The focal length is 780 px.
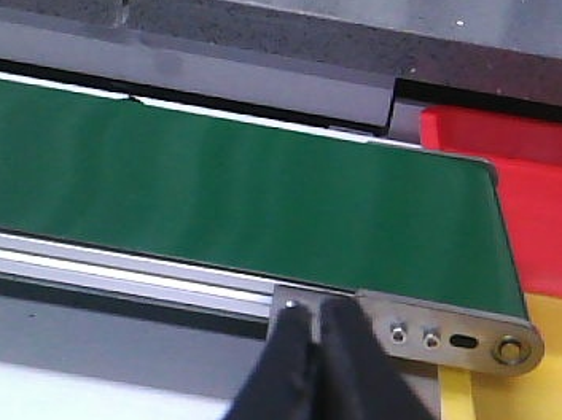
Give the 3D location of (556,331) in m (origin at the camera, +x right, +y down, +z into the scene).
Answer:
(0.146, 0.064, 0.413)

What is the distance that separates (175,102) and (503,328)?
0.43m

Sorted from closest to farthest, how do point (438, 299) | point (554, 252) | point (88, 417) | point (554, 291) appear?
point (438, 299) < point (88, 417) < point (554, 291) < point (554, 252)

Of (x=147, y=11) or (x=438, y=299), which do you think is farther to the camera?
(x=147, y=11)

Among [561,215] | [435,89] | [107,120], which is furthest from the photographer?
[435,89]

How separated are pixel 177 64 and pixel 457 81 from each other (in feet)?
0.78

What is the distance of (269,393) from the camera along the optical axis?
8.9 cm

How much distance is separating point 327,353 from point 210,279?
0.800ft

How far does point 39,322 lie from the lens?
0.41 metres

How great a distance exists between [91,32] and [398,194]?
0.36 m

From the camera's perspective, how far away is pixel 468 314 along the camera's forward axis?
1.060 feet

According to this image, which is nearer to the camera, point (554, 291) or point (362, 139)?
point (554, 291)

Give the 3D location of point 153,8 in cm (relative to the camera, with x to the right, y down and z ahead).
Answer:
(-10.3, -16.3, 62.6)

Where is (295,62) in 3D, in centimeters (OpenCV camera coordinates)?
(1.2, -12.2, 64.1)

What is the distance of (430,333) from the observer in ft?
1.07

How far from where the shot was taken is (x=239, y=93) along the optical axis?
671mm

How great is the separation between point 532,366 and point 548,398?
0.07m

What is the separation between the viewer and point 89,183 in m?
0.39

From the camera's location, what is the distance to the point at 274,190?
0.40 metres

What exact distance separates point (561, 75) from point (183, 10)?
301 mm

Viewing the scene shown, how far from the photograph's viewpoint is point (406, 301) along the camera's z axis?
1.074 feet

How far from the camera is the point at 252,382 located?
3.64 inches
